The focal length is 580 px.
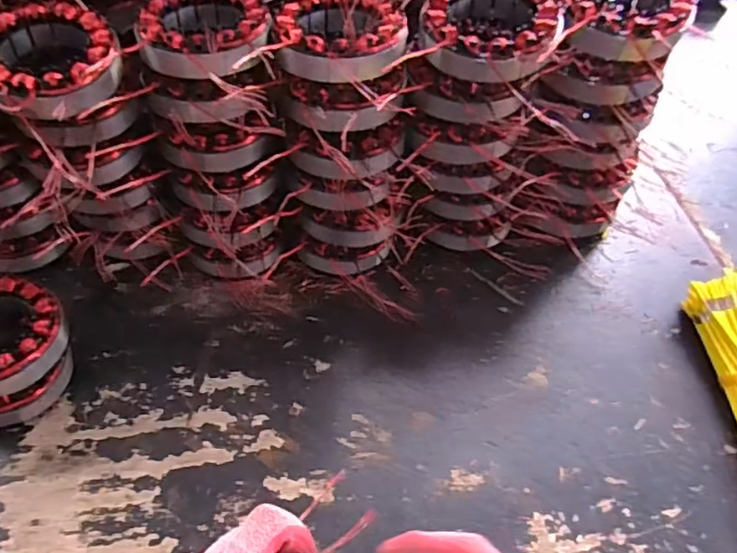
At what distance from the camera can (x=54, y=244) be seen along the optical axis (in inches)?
17.83

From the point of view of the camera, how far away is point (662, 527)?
385 mm

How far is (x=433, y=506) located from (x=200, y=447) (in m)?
0.161

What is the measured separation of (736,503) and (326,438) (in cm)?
27.0

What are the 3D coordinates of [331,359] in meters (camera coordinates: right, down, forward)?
(-0.031, 0.065, 0.443)

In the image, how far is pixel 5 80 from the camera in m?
0.329

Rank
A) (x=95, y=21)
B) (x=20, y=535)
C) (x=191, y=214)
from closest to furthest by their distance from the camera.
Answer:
(x=20, y=535), (x=95, y=21), (x=191, y=214)

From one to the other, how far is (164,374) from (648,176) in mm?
475

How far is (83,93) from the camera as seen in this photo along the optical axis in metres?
0.349

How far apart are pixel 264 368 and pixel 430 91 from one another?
228mm

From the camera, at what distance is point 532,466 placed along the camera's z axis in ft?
1.322

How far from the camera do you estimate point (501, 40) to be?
1.257 ft

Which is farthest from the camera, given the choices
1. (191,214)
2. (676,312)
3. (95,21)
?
(676,312)

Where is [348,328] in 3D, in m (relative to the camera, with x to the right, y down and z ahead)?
(-0.019, 0.042, 0.460)

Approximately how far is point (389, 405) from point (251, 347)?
11.5 centimetres

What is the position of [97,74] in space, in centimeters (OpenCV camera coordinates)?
(-16.8, -12.2, 35.1)

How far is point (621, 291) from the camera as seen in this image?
0.510 meters

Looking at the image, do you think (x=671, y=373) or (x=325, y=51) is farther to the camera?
(x=671, y=373)

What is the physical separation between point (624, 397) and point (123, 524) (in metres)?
0.360

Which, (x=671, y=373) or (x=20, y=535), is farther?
(x=671, y=373)

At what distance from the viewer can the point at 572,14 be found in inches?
16.06

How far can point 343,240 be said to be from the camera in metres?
0.464

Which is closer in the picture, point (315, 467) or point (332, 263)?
point (315, 467)
